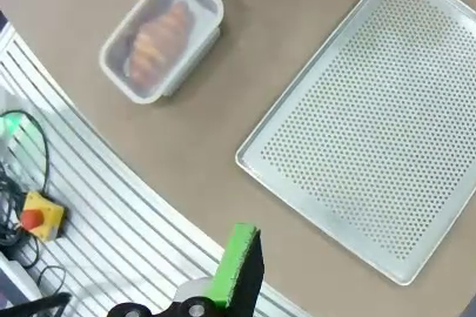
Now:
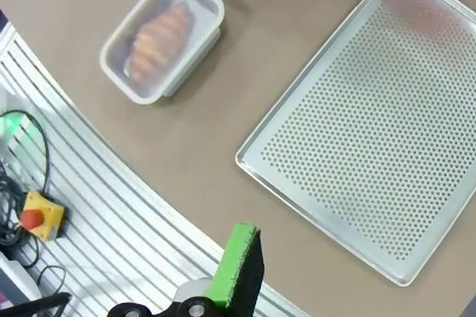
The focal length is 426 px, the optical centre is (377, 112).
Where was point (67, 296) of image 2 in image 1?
[67, 296]
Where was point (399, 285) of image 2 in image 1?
[399, 285]
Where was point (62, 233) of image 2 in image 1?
[62, 233]
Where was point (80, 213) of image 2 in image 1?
[80, 213]
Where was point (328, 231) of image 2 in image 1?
[328, 231]
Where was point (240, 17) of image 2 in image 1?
[239, 16]
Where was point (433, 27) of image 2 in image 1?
[432, 26]
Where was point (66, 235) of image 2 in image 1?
[66, 235]
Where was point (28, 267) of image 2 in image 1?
[28, 267]
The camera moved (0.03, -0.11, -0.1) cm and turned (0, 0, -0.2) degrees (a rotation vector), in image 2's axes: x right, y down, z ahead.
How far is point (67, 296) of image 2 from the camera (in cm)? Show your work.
Match in image 1: (67, 296)
Lens distortion: too large to triangulate
Estimated depth ~ 60.0 cm
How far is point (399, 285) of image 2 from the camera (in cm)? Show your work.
Match in image 1: (399, 285)
Lens distortion: too large to triangulate
Estimated depth ~ 57.6 cm
